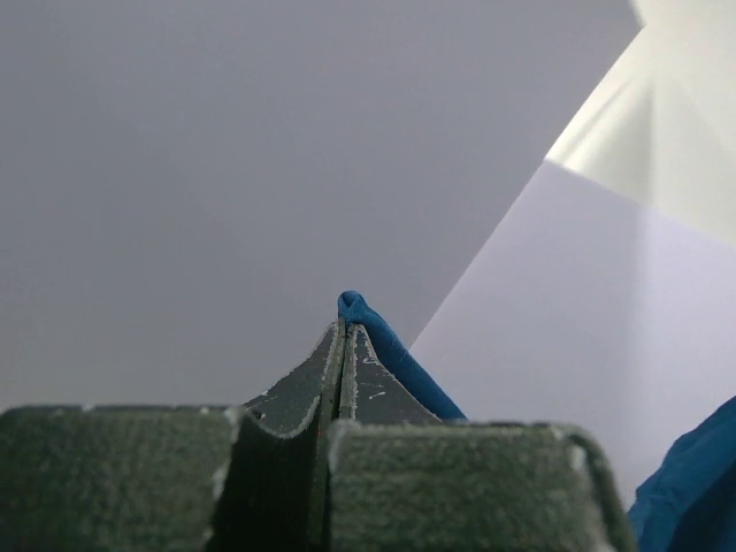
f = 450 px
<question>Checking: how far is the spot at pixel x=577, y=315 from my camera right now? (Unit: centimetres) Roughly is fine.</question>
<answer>approx. 90cm</answer>
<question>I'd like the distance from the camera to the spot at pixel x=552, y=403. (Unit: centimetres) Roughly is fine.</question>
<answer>approx. 89cm</answer>
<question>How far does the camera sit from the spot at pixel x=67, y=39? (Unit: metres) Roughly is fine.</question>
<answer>approx. 0.51m</answer>
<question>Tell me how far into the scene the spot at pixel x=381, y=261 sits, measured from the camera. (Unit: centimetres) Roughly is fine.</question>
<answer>approx. 95cm</answer>
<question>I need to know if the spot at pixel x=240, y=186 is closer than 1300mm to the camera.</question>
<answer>yes</answer>
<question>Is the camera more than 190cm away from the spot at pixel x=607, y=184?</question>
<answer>no</answer>
